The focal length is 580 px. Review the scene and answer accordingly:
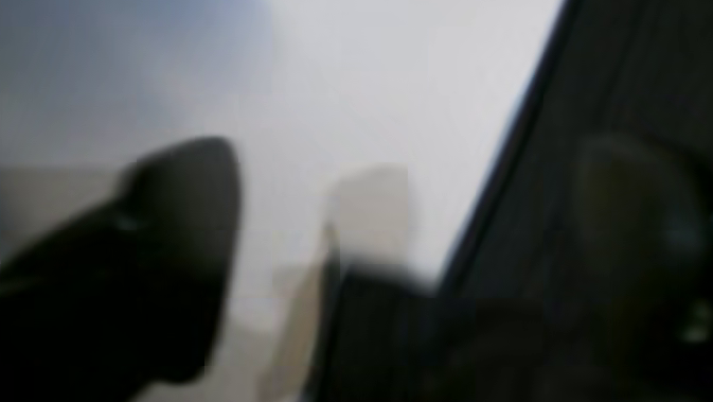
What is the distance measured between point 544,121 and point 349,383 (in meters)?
0.109

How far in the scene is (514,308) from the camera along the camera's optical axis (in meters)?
0.188

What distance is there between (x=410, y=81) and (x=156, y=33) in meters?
0.084

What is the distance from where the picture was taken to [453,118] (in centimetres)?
18.5

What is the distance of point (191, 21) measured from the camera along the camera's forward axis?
19.3 cm

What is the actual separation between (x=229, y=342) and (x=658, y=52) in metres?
0.172

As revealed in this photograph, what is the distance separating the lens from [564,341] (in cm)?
18.7

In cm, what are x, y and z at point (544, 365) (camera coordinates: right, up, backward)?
(6.4, -5.6, -18.9)

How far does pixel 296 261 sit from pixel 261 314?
0.022m

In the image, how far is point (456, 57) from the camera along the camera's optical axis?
18.4cm

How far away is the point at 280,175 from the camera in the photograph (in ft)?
0.633

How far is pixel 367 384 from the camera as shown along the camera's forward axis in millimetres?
196

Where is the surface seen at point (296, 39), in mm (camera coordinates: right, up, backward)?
(-19, 52, -189)

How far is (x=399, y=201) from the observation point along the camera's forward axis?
0.620 feet

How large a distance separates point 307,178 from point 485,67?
0.068 meters

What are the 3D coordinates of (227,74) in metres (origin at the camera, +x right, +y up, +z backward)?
(-0.041, 0.041, -0.193)

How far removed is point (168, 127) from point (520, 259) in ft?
0.405

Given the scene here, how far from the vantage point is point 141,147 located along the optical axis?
19.8 centimetres
